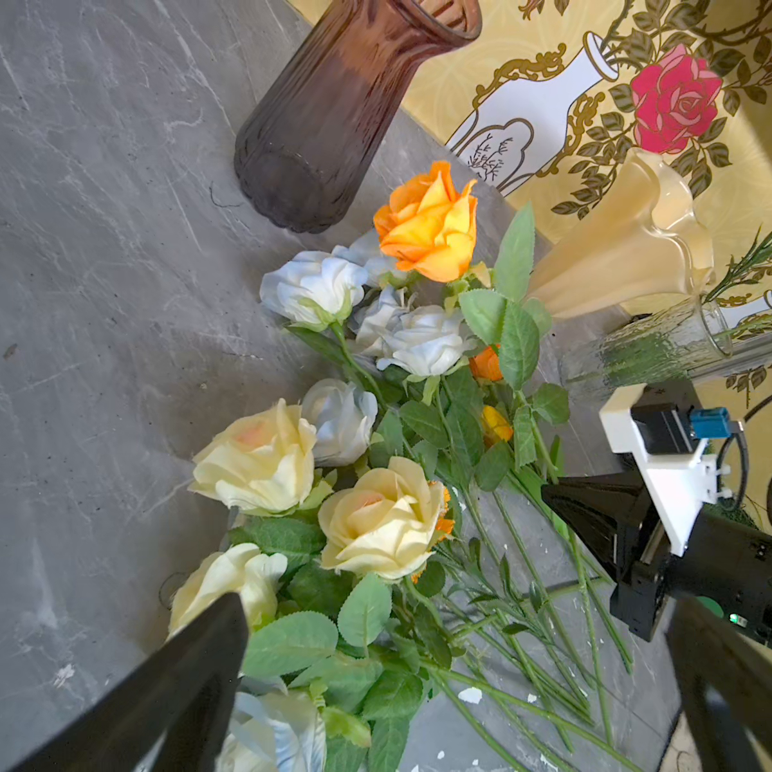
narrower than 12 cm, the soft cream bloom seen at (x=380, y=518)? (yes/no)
yes
